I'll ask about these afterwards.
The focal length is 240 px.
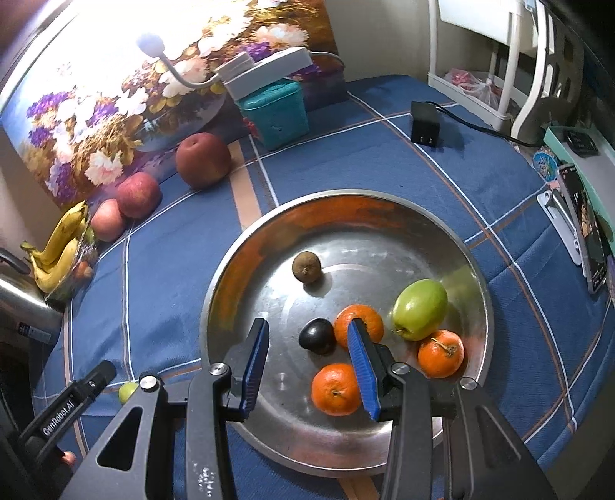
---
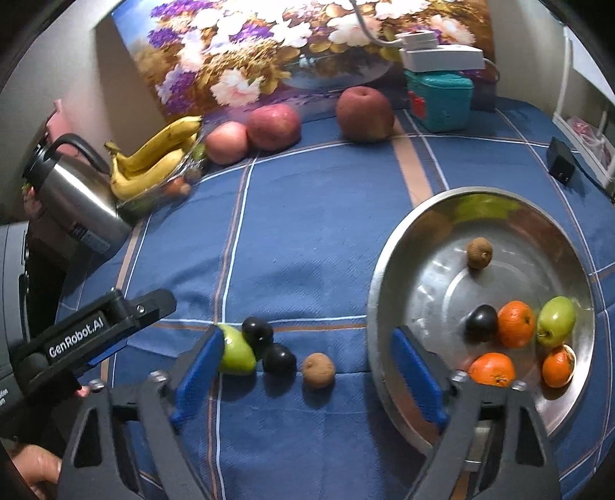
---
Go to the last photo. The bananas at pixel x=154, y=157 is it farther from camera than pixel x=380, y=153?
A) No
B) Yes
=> B)
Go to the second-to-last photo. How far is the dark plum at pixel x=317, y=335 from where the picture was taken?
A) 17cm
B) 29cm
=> A)
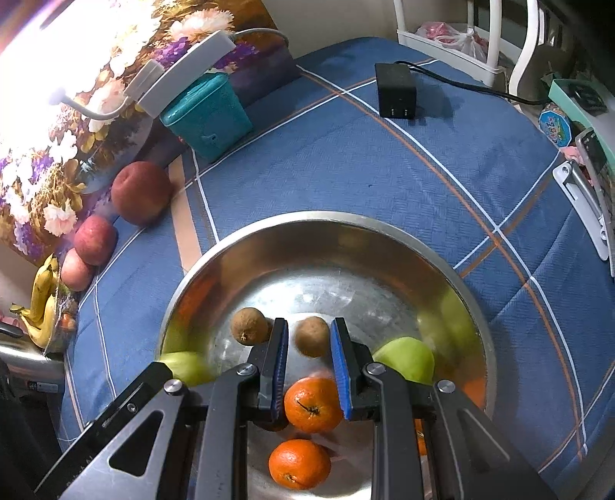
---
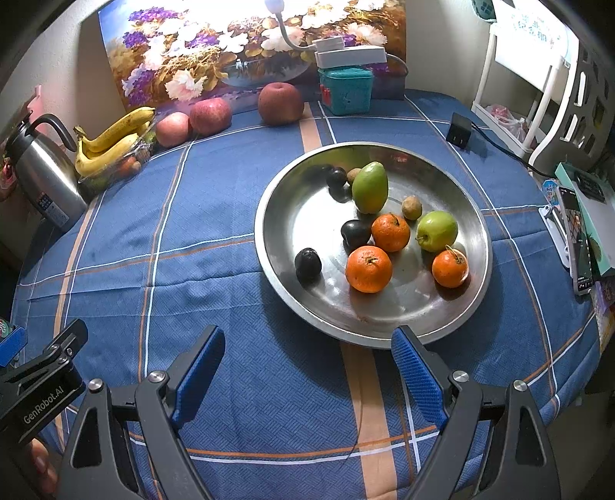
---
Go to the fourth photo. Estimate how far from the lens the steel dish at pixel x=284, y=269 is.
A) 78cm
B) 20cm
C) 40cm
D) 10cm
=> B)
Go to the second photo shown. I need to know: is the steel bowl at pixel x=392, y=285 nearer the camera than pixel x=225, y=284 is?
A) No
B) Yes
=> B)
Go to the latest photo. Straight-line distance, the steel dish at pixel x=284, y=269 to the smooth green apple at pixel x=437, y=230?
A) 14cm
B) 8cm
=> A)
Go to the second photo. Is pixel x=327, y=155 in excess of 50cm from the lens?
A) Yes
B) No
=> B)
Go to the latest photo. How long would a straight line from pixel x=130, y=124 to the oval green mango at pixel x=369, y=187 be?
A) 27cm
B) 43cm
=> B)
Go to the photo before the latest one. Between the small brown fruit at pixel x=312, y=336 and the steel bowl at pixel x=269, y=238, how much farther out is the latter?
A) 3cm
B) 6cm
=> A)
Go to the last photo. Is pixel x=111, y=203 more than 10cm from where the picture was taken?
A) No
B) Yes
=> B)
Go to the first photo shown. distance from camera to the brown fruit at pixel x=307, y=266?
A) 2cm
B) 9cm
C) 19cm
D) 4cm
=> C)
